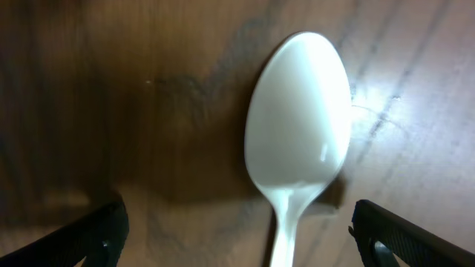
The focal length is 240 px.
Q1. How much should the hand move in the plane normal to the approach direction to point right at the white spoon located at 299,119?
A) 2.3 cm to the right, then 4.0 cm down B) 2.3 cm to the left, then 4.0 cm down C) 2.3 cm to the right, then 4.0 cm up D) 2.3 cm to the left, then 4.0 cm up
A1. C

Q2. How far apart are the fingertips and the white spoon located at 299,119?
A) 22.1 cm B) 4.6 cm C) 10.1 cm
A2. B

